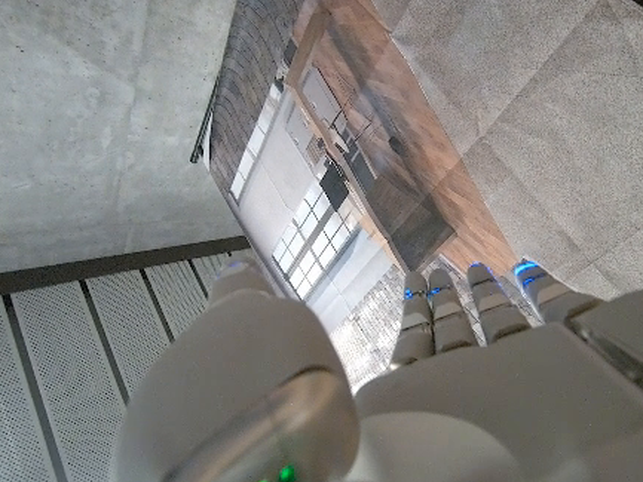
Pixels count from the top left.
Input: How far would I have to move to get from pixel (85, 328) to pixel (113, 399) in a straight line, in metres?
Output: 0.27 m
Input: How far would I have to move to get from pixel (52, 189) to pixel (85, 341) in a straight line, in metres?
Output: 0.50 m
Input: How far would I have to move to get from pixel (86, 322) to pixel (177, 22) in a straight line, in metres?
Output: 1.01 m
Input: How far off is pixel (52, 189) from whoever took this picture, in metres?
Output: 1.17 m
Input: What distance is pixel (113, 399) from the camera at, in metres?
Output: 1.22 m
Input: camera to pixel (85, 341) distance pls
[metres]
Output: 1.29 m
